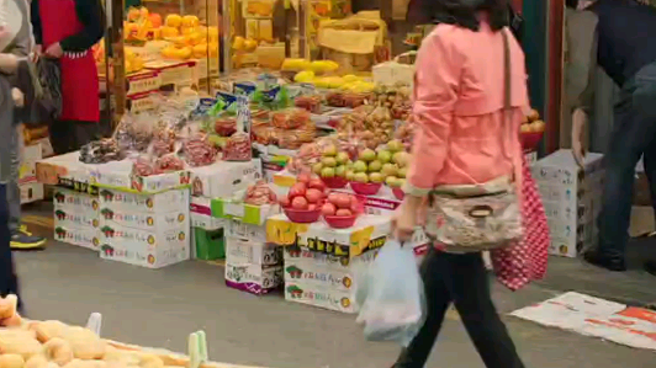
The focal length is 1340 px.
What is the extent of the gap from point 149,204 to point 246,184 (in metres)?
0.65

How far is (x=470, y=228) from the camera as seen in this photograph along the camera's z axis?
15.9 feet

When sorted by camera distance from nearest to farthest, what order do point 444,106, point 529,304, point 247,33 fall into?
point 444,106 < point 529,304 < point 247,33

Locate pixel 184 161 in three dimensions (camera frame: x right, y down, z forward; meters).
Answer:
(-0.86, -0.13, 7.98)

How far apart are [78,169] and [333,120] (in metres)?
1.61

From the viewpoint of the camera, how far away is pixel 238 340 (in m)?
6.39

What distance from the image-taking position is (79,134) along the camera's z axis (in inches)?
375

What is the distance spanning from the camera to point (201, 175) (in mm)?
7838

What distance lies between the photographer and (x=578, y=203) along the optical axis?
8052 mm

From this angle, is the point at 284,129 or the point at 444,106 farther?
the point at 284,129

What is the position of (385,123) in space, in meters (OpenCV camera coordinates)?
(0.34, -0.36, 7.97)

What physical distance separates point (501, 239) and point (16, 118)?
7.65 ft

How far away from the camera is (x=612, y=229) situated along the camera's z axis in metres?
7.73

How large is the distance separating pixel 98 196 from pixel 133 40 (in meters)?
2.13

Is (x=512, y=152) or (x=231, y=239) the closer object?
(x=512, y=152)

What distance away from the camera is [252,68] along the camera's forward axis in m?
9.85

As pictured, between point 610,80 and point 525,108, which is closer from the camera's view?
point 525,108

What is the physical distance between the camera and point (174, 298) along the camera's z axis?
7.14m

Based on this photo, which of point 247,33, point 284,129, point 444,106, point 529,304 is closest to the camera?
point 444,106

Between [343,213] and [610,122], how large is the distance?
9.75 ft

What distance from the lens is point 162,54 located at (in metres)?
9.91

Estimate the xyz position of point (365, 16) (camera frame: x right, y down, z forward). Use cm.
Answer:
(26, -116, 921)

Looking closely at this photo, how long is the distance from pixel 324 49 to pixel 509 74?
182 inches
